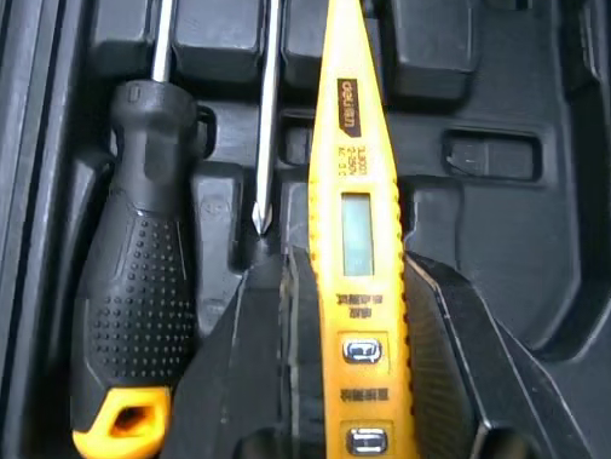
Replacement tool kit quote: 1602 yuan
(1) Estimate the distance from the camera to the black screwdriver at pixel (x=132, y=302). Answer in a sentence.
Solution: The camera's distance to the black screwdriver at pixel (x=132, y=302) comes out to 10.4 cm.
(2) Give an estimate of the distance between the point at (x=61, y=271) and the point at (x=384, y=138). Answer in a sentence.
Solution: From the point at (x=61, y=271) to the point at (x=384, y=138) it is 7.9 cm.
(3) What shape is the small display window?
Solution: It's a narrow upright rectangle.
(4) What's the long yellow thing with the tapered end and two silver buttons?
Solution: It's a voltage tester pen.
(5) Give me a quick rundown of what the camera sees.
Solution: A black molded tool case holds a black-handled screwdriver with a yellow end on the left and a metal shaft with a pointed tip beside it. A yellow voltage tester with a small screen and two buttons is in the middle, between the dark gripper fingers at the bottom.
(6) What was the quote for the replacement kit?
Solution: 1602 yuan
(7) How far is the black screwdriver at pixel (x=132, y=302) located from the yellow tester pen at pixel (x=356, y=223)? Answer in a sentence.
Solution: The distance separating the black screwdriver at pixel (x=132, y=302) and the yellow tester pen at pixel (x=356, y=223) is roughly 5.2 cm.
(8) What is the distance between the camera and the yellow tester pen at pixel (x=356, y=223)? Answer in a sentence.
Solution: From where the picture was taken, the yellow tester pen at pixel (x=356, y=223) is about 9.3 cm away.
